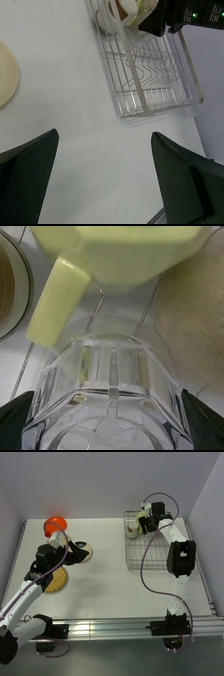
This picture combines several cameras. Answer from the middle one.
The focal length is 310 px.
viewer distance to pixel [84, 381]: 106 millimeters
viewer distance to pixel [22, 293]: 166 millimeters
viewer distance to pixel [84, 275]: 115 millimeters
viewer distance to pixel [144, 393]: 102 millimeters
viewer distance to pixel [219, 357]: 153 millimeters
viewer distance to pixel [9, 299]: 137 millimeters
